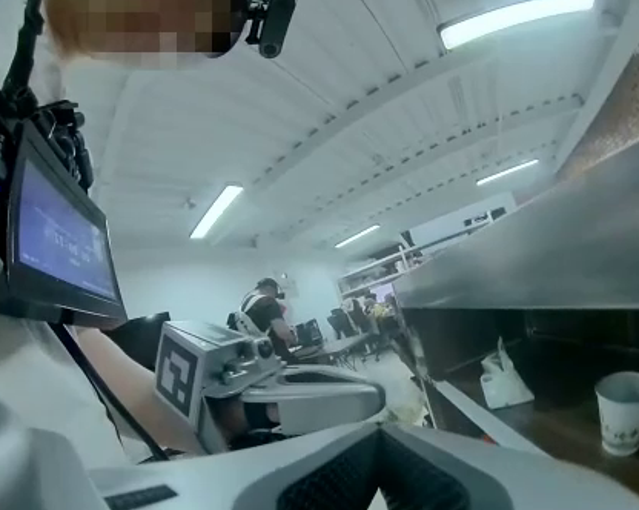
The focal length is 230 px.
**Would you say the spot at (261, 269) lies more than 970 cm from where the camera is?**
No.

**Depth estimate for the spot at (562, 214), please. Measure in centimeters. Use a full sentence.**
The camera sees the spot at (562, 214) at a depth of 8.7 cm.

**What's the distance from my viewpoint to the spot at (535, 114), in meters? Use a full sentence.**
The spot at (535, 114) appears at a camera distance of 1.906 m.

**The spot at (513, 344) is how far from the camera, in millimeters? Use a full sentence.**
From the viewpoint of this photo, the spot at (513, 344) is 486 mm away.

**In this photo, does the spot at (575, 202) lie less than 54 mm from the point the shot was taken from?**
No.

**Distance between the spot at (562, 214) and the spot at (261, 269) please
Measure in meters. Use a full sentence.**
A string stretched from the spot at (562, 214) to the spot at (261, 269) would measure 4.080 m.

